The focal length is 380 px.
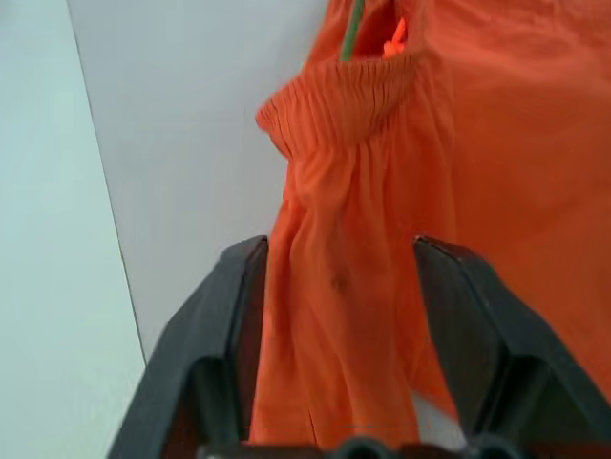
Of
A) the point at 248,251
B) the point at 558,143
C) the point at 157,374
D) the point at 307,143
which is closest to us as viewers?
the point at 157,374

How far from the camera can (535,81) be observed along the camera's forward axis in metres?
0.22

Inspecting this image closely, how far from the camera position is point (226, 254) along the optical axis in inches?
3.25

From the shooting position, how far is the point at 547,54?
8.98 inches

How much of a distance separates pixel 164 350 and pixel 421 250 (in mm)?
67

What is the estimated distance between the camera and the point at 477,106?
21.4cm

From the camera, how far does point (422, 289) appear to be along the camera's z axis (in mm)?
100

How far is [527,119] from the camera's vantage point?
0.21 m

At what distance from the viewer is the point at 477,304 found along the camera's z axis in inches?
2.74

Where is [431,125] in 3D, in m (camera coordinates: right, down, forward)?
(0.061, -0.050, 0.184)

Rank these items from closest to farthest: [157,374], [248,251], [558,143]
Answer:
[157,374]
[248,251]
[558,143]

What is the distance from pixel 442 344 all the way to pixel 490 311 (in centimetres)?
2.1

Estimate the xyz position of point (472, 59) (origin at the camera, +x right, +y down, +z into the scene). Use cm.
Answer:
(10.1, -10.2, 22.8)

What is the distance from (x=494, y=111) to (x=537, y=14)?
84 millimetres

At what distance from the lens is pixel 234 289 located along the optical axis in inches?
2.81

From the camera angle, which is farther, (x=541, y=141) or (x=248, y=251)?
(x=541, y=141)

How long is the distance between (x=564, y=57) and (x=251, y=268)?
0.25 m

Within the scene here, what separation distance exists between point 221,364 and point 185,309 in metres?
0.01

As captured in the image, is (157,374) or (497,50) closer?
(157,374)

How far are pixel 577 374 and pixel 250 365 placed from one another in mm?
55

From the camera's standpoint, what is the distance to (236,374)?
6.3 cm

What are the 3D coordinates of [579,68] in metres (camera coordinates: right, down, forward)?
(0.162, -0.095, 0.222)

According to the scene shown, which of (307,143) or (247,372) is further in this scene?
(307,143)
